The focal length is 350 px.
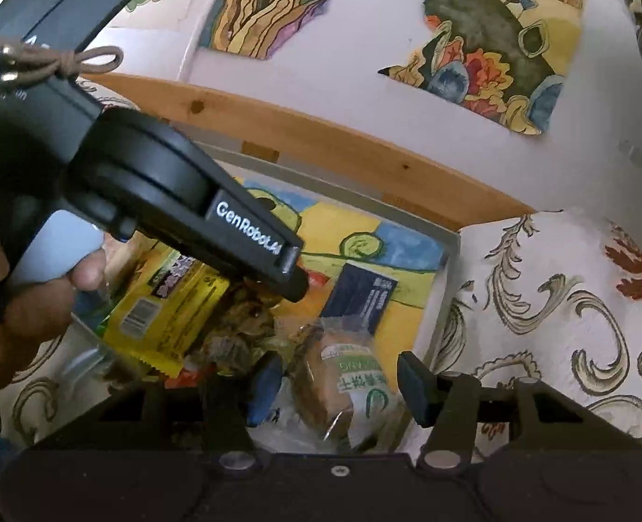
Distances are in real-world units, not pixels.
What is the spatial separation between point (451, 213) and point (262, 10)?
1.321 ft

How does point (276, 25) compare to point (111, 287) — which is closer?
point (111, 287)

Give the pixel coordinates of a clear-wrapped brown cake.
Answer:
(337, 383)

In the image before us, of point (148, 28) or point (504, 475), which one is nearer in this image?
point (504, 475)

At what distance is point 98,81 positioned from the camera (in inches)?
17.12

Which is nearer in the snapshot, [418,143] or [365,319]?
[365,319]

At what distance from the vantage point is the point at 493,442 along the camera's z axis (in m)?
0.150

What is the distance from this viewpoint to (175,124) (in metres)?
0.434

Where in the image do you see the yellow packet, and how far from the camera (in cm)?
[168,313], 17.9 cm

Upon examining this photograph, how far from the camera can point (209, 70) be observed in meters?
0.469

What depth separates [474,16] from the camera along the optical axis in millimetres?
355

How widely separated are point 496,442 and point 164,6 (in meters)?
0.717

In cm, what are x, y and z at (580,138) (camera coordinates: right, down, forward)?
(35.8, -17.7, 36.8)

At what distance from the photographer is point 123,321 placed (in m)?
0.169

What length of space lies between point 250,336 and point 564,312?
191 millimetres

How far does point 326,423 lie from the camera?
12.6 centimetres

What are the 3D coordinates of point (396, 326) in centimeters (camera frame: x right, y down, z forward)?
(5.1, 4.5, 23.4)

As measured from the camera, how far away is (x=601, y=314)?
16.3 centimetres

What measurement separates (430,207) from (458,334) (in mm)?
207
